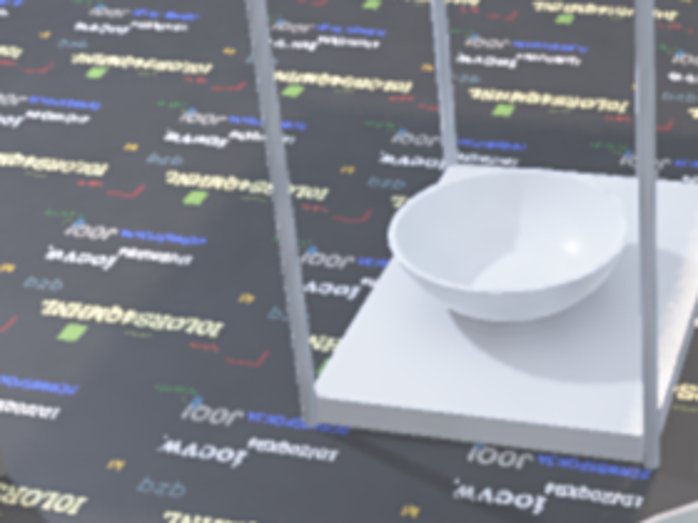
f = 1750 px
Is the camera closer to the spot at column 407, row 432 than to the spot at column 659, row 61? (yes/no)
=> yes
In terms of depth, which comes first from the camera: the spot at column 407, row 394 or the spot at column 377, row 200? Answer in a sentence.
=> The nearer to the camera, of the spot at column 407, row 394 and the spot at column 377, row 200, is the spot at column 407, row 394.
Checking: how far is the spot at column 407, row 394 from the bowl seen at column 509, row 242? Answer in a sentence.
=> Taking depth into account, the spot at column 407, row 394 and the bowl seen at column 509, row 242 are 14.7 centimetres apart.
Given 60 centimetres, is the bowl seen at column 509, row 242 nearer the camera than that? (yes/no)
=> no
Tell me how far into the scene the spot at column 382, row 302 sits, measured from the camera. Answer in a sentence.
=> The range from the camera to the spot at column 382, row 302 is 99.9 centimetres.
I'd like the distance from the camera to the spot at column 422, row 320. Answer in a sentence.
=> Measured from the camera, the spot at column 422, row 320 is 98.0 centimetres away.
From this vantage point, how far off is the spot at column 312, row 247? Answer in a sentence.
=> Along the camera's viewing axis, the spot at column 312, row 247 is 109.3 centimetres out.
